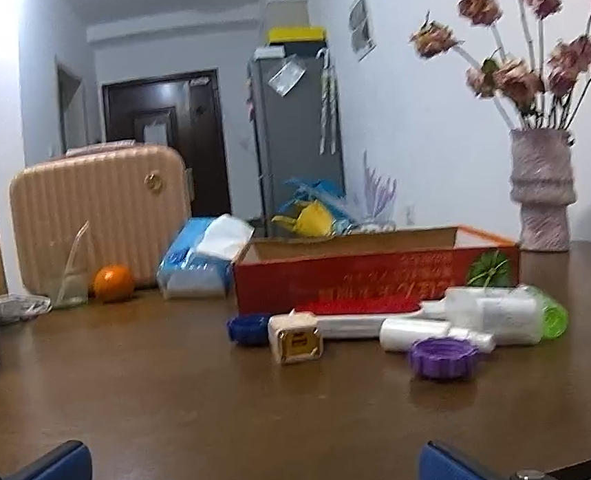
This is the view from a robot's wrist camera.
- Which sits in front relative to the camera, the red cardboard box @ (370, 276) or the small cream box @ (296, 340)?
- the small cream box
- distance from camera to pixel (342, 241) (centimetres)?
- approximately 77.8 cm
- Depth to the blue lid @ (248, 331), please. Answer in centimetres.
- approximately 48.3 cm
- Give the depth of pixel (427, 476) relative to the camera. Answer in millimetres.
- approximately 124 mm
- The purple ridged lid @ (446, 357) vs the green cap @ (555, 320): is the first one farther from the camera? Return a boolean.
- false
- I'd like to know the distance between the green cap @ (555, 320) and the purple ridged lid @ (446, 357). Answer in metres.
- approximately 0.148 m
